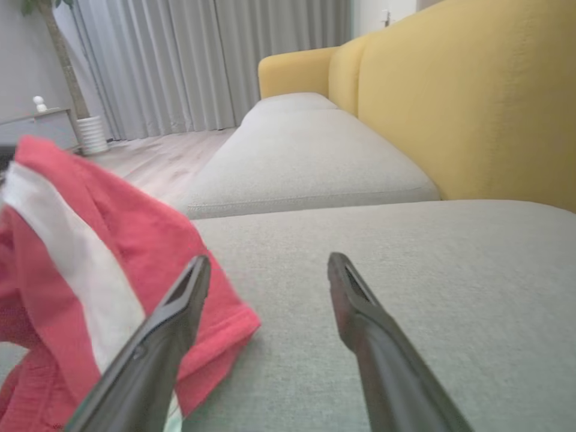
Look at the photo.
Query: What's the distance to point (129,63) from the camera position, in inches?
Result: 133.6
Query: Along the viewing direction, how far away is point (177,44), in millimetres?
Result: 3345
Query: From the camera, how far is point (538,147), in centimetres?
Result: 49.5
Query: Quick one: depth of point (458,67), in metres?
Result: 0.588
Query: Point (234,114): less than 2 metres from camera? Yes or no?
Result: no
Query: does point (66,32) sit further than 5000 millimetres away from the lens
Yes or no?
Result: no
